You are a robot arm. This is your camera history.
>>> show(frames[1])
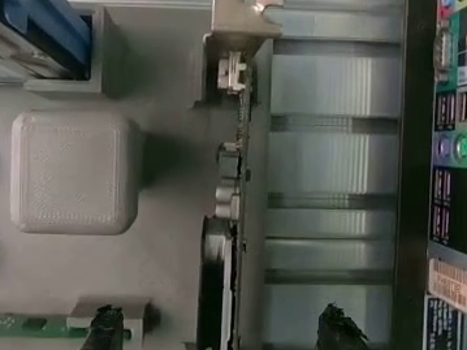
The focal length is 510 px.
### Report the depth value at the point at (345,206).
272 millimeters

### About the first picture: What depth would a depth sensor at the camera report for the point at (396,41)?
269 millimeters

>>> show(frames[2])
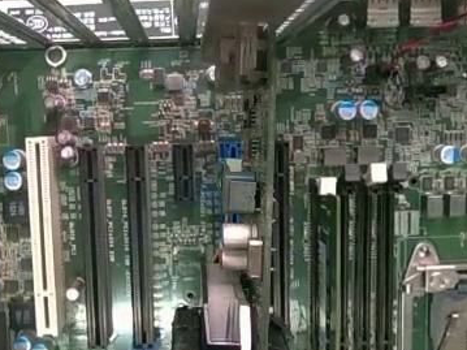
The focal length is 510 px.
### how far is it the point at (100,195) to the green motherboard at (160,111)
46 millimeters

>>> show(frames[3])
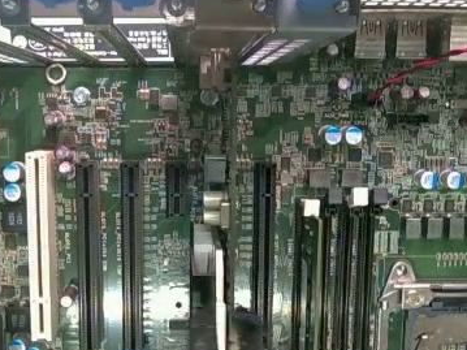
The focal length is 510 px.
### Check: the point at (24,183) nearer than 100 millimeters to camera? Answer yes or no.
no

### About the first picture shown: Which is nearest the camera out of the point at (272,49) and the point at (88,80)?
the point at (88,80)

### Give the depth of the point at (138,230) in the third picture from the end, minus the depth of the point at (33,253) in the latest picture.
35 millimeters

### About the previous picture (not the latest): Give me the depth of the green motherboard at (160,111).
224 millimeters

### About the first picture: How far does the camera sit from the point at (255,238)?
262 millimeters

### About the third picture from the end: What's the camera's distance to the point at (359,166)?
271 millimeters

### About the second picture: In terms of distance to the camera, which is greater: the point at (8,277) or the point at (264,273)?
the point at (8,277)

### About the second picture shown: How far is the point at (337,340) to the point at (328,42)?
135 millimeters

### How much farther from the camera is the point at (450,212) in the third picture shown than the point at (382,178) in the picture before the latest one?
35 millimeters

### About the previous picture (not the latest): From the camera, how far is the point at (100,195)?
223 millimeters

